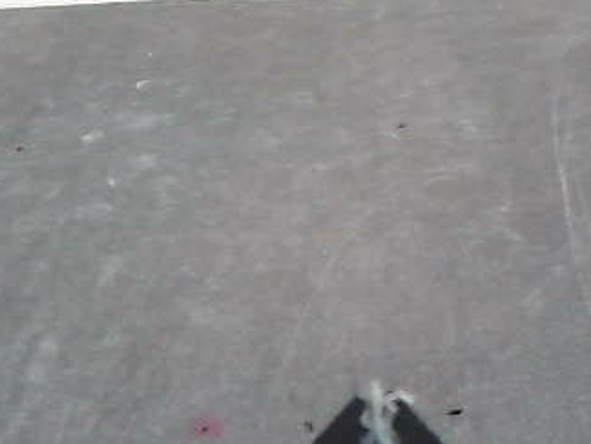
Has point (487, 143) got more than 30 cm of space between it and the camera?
yes

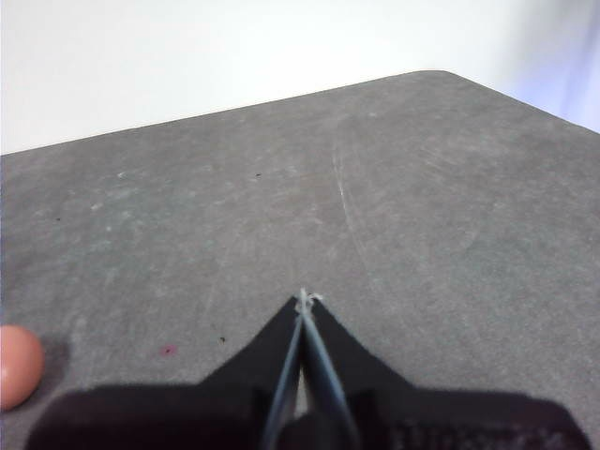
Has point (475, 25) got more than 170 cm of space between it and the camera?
no

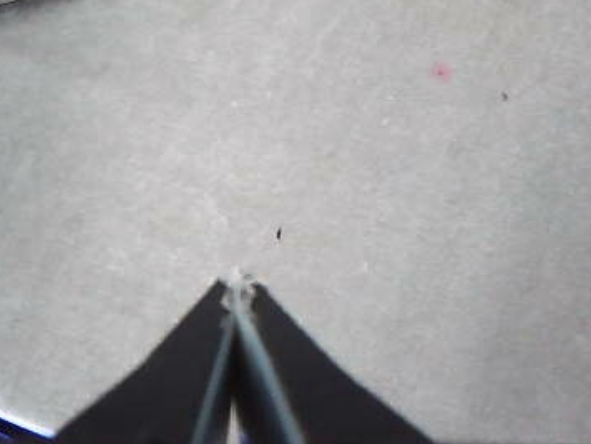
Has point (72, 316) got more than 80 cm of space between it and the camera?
no

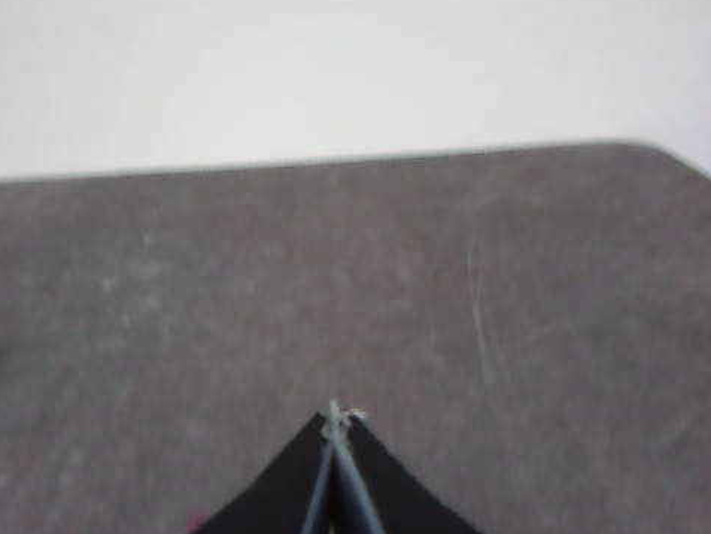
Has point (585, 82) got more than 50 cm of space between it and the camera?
yes

